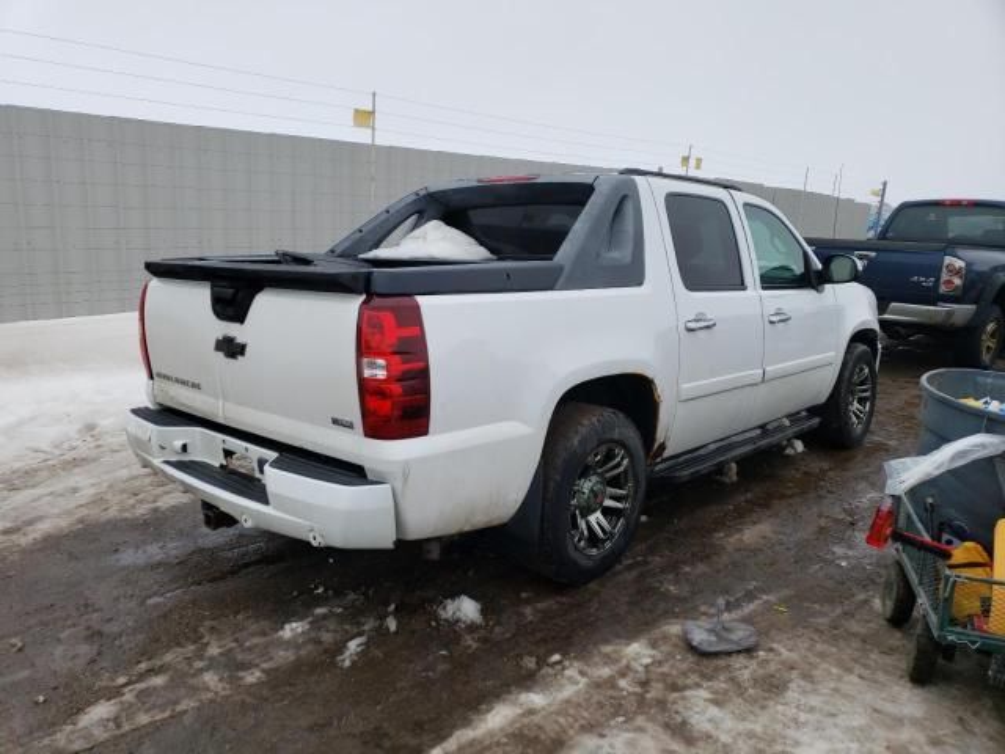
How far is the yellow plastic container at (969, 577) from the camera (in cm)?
270.7
